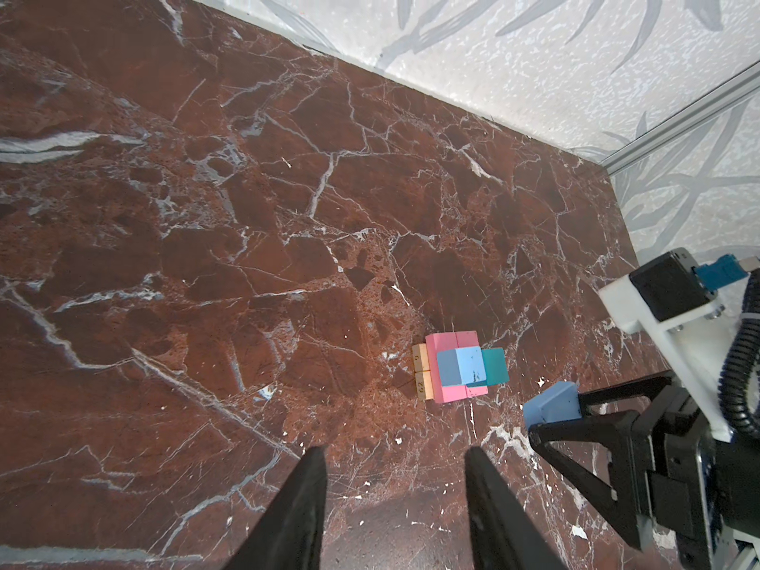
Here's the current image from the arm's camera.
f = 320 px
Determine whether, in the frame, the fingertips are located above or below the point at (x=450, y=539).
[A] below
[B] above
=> B
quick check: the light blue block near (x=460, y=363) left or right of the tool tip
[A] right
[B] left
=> A
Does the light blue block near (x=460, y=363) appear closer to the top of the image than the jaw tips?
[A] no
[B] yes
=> B
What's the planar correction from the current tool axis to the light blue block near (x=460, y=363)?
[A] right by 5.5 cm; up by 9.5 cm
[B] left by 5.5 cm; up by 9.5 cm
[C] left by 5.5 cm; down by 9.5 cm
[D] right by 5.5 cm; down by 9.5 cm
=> D
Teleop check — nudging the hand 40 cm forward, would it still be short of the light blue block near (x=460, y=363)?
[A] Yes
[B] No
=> B
